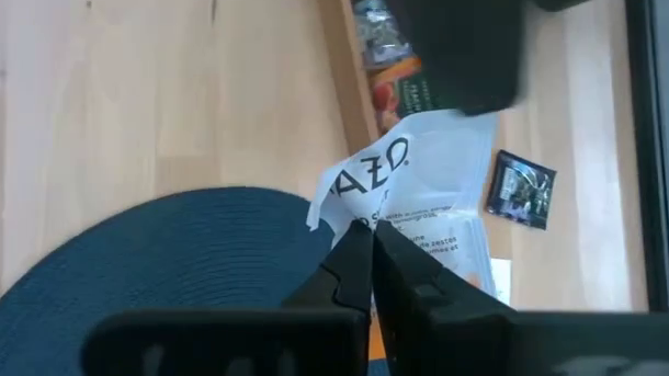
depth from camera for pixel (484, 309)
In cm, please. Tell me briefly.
The depth of pixel (484, 309) is 6.1 cm.
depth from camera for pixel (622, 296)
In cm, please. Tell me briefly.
The depth of pixel (622, 296) is 40.8 cm.
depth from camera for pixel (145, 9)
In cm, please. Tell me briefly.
The depth of pixel (145, 9) is 27.3 cm.
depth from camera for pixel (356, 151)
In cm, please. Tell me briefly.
The depth of pixel (356, 151) is 30.4 cm.
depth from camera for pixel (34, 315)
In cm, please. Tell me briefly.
The depth of pixel (34, 315) is 23.8 cm.
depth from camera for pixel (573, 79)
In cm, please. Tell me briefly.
The depth of pixel (573, 79) is 40.5 cm.
